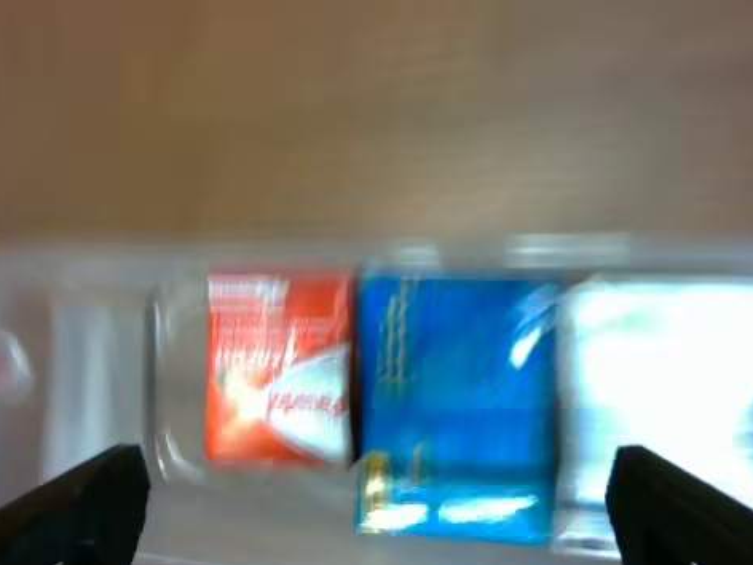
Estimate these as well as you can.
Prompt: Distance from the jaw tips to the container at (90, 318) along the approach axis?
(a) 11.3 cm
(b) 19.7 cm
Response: b

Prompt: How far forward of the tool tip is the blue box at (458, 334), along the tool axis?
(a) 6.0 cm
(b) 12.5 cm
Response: b

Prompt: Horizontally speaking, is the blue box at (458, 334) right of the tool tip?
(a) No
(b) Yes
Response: b

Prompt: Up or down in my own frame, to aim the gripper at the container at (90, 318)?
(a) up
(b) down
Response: b

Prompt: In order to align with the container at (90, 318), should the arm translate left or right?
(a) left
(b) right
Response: a

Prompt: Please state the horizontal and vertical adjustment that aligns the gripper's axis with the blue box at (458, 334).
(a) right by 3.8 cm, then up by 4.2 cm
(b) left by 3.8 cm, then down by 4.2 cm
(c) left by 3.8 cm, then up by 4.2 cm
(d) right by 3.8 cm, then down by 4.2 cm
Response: d

